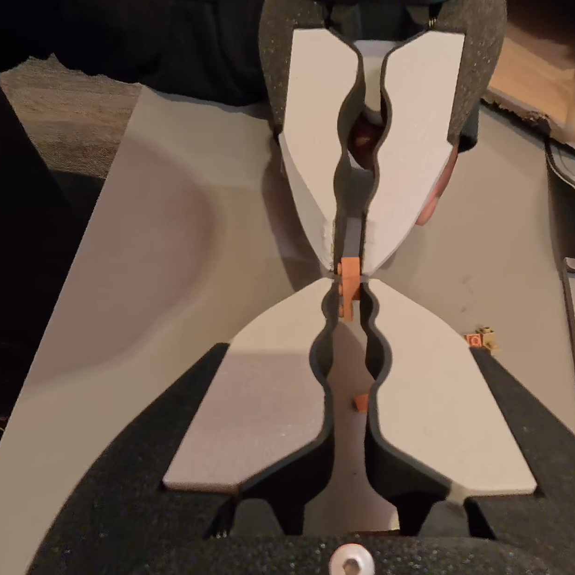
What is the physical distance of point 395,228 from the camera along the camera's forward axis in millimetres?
134

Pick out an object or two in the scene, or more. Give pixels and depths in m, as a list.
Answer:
- assembly (349,275): 0.137 m

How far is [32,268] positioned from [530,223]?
0.302 m

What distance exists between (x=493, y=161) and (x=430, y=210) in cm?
14.1

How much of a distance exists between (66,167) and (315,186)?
1.545 m

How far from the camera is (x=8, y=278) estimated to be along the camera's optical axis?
8.61 inches

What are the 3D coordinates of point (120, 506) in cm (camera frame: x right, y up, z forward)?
(-2.6, -3.5, 6.3)

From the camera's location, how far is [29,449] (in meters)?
0.184

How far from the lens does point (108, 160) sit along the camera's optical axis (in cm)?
146.3

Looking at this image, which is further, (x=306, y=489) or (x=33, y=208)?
(x=33, y=208)

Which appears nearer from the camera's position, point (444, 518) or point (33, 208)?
point (444, 518)

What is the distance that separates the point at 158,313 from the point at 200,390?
140 millimetres

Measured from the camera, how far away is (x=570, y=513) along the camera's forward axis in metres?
0.051

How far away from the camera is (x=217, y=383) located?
8.6 cm

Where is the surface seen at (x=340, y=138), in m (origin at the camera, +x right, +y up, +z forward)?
(0.022, 0.057, 0.144)

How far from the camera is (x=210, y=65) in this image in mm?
277

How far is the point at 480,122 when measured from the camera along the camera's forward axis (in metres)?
0.283
